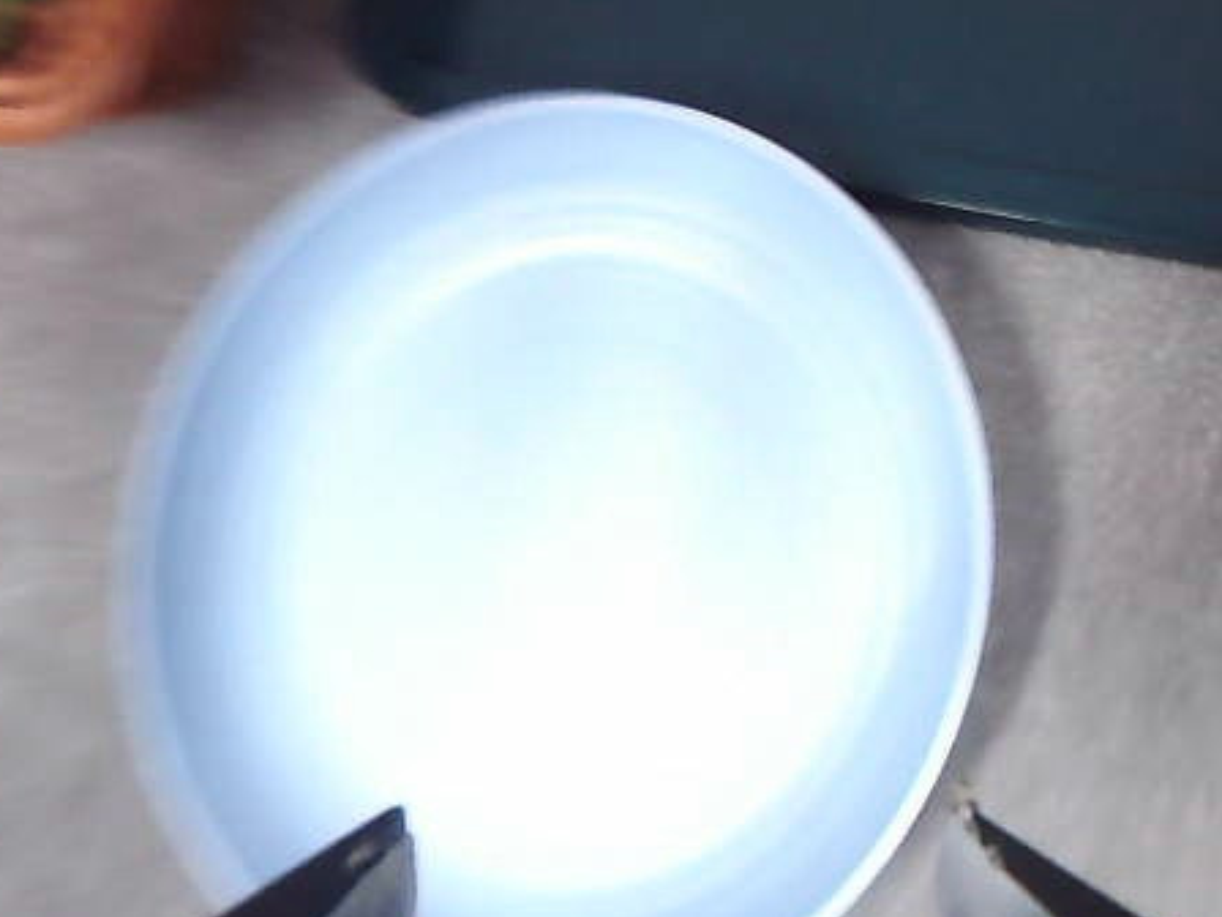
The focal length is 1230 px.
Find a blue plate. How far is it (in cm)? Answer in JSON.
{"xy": [579, 495], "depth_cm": 28.2}
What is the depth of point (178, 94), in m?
0.327
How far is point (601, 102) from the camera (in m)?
0.265
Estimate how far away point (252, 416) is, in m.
0.310
